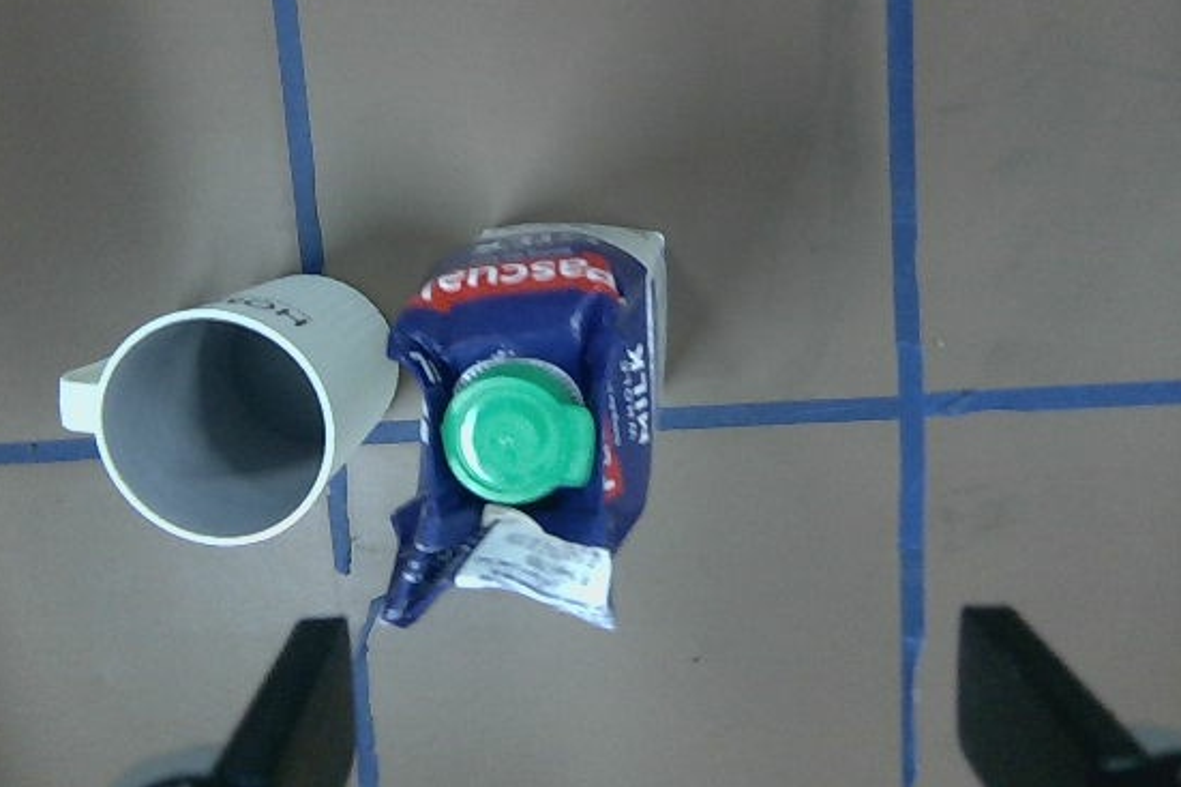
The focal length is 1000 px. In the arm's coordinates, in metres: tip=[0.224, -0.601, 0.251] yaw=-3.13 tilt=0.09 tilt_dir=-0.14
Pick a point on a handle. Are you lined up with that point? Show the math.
Handle: pixel (82, 397)
Spot straight below the gripper: (655, 472)
Error right in the picture ~ -0.201 m
Error up in the picture ~ 0.001 m
Picture right, in the arm's axes = (cos(yaw), sin(yaw)) = (cos(-3.13), sin(-3.13)) = (-1.000, -0.012)
Picture up, in the arm's axes = (-sin(yaw), cos(yaw)) = (0.012, -1.000)
Move = error right * picture right + error up * picture up = -0.201 * (-1.000, -0.012) + 0.001 * (0.012, -1.000) = (0.201, 0.001) m
New position = tip + move = (0.224, -0.601) + (0.201, 0.001) = (0.425, -0.600) m
Distance to move = sqrt(0.201**2 + 0.001**2) = 0.201 m
Lined up (within 0.02 m)? 0.201 >= 0.02, so no
